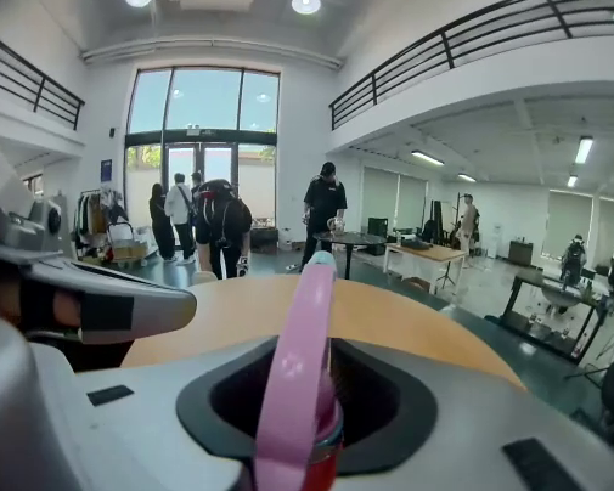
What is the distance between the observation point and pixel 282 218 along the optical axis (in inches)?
147.09

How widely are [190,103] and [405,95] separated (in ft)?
12.532

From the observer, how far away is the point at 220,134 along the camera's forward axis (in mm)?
3118

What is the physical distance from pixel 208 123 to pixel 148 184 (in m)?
1.664

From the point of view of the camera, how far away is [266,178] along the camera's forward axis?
12.017 feet

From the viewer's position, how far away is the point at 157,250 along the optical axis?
3074 mm

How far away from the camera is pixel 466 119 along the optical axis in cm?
165.1

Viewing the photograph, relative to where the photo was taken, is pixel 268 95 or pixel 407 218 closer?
pixel 268 95

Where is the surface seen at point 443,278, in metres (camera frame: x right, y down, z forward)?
(2.324, 0.567, 2.655)

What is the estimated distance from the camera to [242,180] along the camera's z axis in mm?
3508

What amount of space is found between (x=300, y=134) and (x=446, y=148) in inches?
115.82

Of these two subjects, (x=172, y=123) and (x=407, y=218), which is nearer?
(x=172, y=123)

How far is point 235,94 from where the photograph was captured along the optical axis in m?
3.028

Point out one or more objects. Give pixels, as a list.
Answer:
- spray bottle (296, 365)

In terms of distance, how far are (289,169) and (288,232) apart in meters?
1.294

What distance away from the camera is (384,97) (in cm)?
219.3

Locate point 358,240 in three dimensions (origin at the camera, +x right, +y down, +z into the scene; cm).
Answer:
(46.5, -5.1, 162.9)
